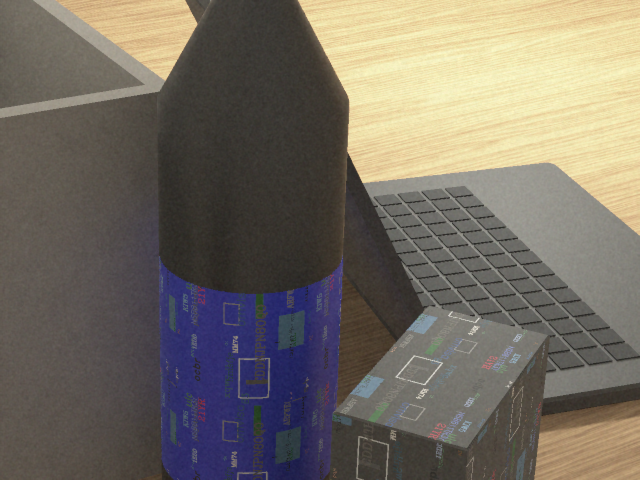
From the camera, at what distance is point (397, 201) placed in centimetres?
115.9

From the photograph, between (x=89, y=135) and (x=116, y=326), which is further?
(x=116, y=326)

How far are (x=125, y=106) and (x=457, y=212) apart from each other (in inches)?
17.09

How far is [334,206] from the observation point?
72.5cm

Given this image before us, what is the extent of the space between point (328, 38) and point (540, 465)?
73.0cm

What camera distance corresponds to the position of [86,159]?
0.759 m

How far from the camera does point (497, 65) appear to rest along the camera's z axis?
1.471m

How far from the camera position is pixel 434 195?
1170 mm

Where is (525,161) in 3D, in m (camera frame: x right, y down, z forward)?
(0.164, -0.063, 1.268)

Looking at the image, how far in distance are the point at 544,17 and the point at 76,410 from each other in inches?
36.30

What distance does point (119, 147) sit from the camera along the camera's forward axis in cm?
76.5

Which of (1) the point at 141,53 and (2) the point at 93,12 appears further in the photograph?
(2) the point at 93,12

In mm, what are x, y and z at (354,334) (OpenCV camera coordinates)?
(22, 60, 1005)

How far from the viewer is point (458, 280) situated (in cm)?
104.8

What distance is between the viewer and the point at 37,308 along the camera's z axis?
0.778 meters

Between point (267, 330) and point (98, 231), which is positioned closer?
point (267, 330)

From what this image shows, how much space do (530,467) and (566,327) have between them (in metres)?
0.273

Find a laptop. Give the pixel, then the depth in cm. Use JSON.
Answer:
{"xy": [504, 266], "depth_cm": 107.0}
